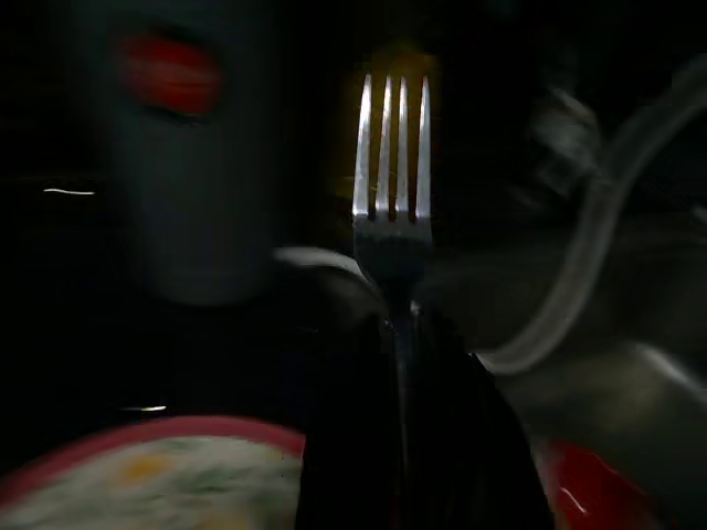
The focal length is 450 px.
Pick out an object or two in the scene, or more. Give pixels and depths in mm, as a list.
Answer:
- fork (392, 245): 120 mm

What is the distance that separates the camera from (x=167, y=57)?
8.32 inches

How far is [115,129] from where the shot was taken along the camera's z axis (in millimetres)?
233

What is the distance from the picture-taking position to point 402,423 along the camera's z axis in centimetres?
7.9

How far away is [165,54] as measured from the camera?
210 millimetres

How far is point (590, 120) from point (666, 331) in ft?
1.10

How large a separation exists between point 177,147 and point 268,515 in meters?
0.19

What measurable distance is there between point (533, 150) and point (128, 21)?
0.39 metres

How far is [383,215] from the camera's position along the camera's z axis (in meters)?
0.12

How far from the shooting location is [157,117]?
0.23 m

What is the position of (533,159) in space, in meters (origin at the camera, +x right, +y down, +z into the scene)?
(0.182, -0.108, 0.472)

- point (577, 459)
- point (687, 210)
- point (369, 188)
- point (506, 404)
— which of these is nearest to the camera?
point (506, 404)

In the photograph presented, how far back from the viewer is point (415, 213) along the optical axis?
124 millimetres

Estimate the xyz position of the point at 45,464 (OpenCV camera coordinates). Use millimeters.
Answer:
(-142, 91, 202)

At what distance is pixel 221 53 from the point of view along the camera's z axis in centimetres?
22.1

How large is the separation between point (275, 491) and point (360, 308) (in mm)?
161

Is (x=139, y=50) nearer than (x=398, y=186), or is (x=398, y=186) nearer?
(x=398, y=186)

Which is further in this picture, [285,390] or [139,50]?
[285,390]
